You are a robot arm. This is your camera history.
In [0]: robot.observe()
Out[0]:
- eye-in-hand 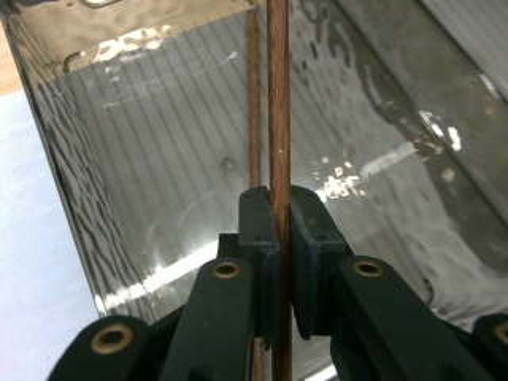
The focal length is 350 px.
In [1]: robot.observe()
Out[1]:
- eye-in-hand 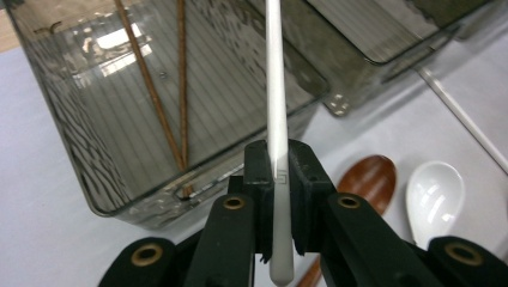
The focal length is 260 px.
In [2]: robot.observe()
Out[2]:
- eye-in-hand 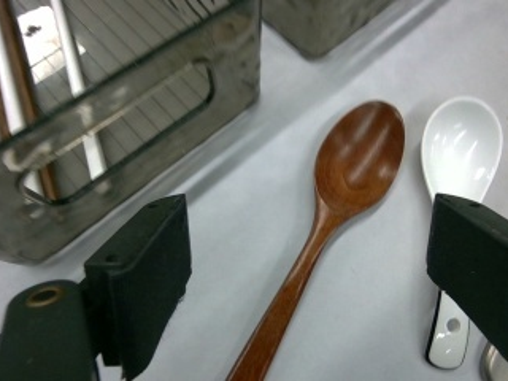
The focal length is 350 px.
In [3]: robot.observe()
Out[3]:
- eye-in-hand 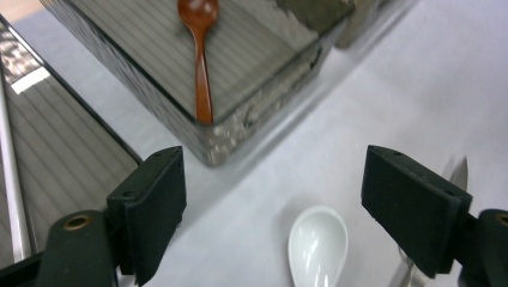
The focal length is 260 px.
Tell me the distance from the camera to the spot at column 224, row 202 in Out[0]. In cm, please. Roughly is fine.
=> about 21 centimetres
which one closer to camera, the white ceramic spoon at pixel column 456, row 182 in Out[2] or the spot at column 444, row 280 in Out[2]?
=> the spot at column 444, row 280 in Out[2]
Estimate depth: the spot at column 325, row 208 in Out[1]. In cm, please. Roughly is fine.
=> about 7 centimetres
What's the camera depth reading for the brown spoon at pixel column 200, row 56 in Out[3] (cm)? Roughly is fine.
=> about 24 centimetres
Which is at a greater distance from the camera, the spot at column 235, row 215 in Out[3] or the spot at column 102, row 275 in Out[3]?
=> the spot at column 235, row 215 in Out[3]
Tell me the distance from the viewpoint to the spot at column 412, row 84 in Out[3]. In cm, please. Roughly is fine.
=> about 27 centimetres
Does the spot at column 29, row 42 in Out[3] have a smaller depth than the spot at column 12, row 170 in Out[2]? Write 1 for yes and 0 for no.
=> 0
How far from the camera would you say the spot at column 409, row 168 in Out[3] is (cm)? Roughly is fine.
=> about 8 centimetres
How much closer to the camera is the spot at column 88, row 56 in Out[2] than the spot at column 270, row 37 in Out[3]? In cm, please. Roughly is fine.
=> 6 centimetres
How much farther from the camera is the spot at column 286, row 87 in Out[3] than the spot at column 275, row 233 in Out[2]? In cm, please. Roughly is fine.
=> 3 centimetres
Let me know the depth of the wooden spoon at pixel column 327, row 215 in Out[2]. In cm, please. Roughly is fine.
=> about 17 centimetres
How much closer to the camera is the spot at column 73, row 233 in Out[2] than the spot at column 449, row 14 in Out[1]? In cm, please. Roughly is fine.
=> 13 centimetres
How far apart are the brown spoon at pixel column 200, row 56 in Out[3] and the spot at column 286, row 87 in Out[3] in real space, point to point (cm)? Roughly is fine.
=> about 9 centimetres
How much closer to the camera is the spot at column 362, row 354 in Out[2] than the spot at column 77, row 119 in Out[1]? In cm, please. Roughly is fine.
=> 3 centimetres
